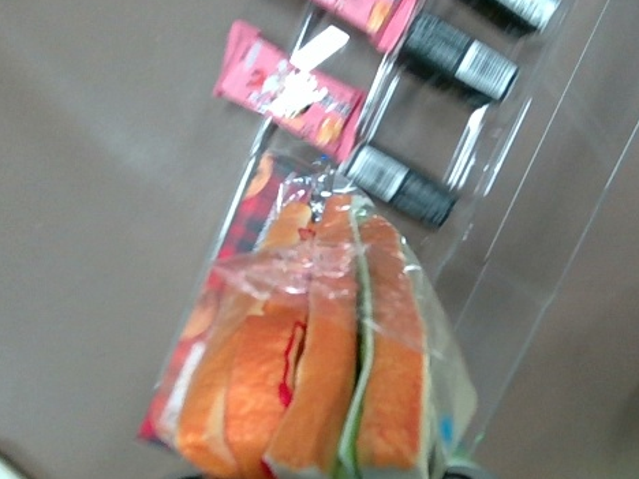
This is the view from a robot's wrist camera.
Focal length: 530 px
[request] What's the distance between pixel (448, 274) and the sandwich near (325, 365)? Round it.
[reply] 0.39 metres
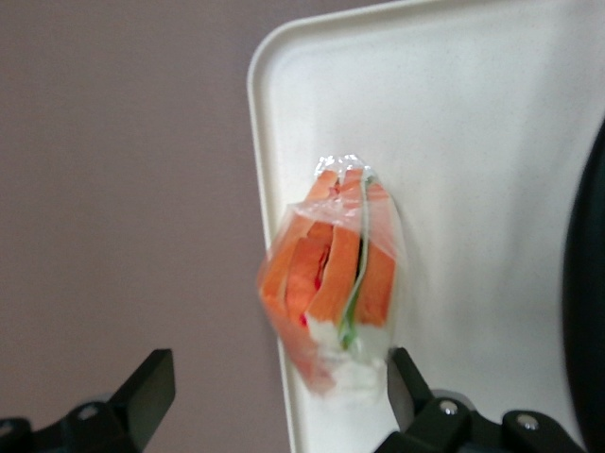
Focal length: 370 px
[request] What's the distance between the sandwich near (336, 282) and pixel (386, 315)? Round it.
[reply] 0.03 metres
